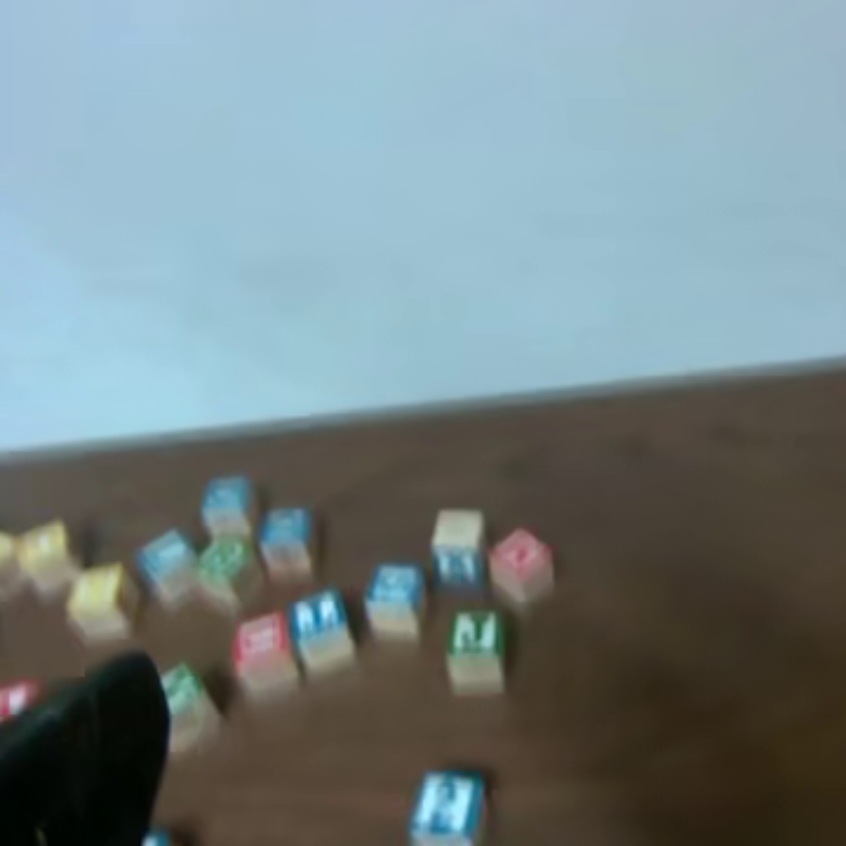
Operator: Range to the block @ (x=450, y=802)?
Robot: 36.3 centimetres
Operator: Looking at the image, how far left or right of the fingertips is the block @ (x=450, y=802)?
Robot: left: 3.9 centimetres
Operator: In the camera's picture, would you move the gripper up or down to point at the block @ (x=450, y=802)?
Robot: down
